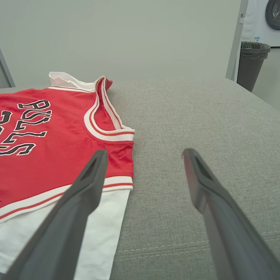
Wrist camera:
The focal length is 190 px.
1. Which is nearer in depth, the dark bin near column 251, row 64 or the white washing machine near column 272, row 20?
dark bin
2. Estimate the camera's range to the point at column 269, row 113. Use millimetres. Just the number.
366
3. Give me the range from the camera to the point at column 189, row 9. Use millimetres. Just the number.
686
4. Which one is more in the foreground, the point at column 33, row 215 or the point at column 254, row 103?
point at column 33, row 215
5. does the point at column 247, row 122 sit closer to the lens than the point at column 141, row 98 does
(Y/N)
Y
